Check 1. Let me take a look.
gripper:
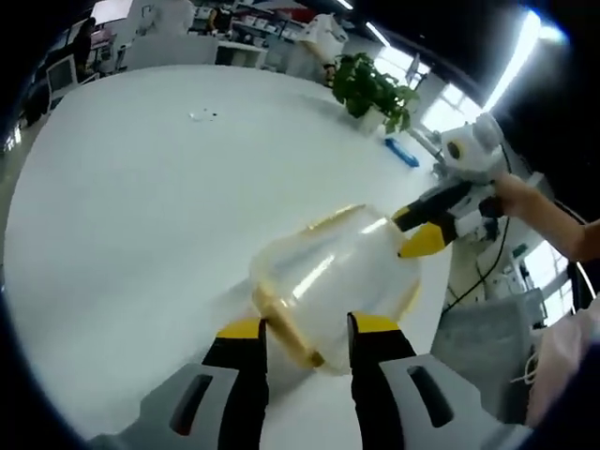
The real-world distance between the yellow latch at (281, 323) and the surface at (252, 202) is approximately 17.3 centimetres.
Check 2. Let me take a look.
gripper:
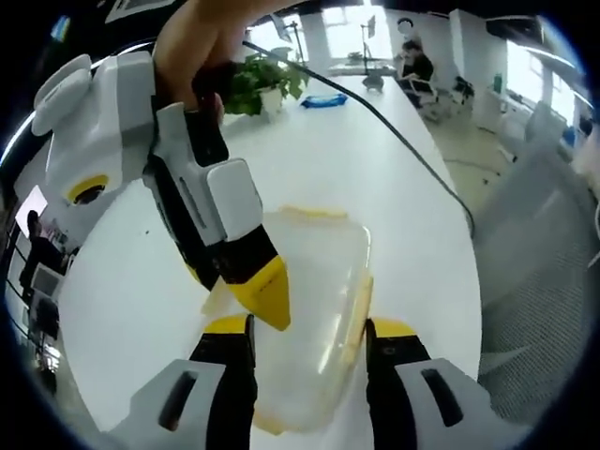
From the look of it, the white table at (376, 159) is 35.2 centimetres from the camera.
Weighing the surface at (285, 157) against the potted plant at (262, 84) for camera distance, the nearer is the surface at (285, 157).
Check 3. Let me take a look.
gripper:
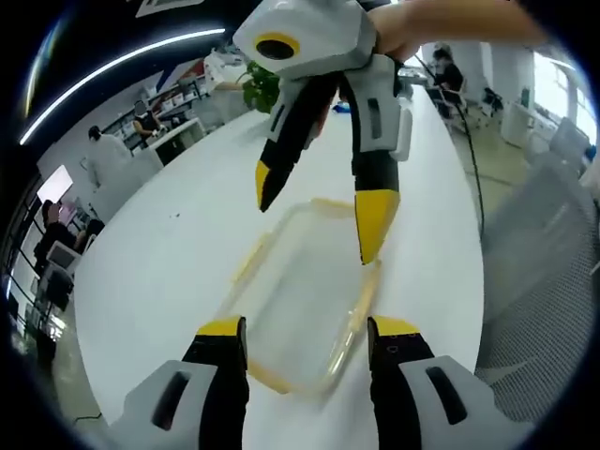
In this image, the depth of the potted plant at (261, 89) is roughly 55.9 centimetres.
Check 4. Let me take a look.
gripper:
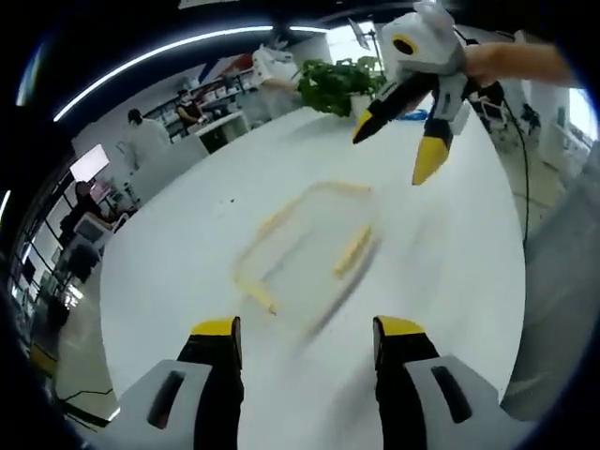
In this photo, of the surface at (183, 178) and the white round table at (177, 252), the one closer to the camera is the white round table at (177, 252).
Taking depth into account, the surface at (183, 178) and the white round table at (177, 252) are 56.3 centimetres apart.
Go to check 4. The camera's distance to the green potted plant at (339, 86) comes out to 55.1 centimetres.
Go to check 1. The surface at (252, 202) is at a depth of 24.8 centimetres.
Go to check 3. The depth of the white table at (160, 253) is 32.6 centimetres.
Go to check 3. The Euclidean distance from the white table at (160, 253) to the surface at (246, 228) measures 20.6 centimetres.
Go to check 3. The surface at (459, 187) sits 28.4 centimetres from the camera.
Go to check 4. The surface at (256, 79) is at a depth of 118.4 centimetres.
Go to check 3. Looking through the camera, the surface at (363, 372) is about 14.6 centimetres away.
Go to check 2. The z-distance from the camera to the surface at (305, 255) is 23.8 centimetres.
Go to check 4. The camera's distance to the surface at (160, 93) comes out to 275.3 centimetres.
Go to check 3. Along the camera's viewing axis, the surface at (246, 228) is 32.2 centimetres out.
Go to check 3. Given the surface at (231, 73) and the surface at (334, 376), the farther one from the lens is the surface at (231, 73).
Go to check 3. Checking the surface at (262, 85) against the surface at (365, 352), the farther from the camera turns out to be the surface at (262, 85).
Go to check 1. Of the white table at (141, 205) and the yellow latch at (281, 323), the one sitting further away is the white table.
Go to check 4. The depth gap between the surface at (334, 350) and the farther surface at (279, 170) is 33.3 centimetres.
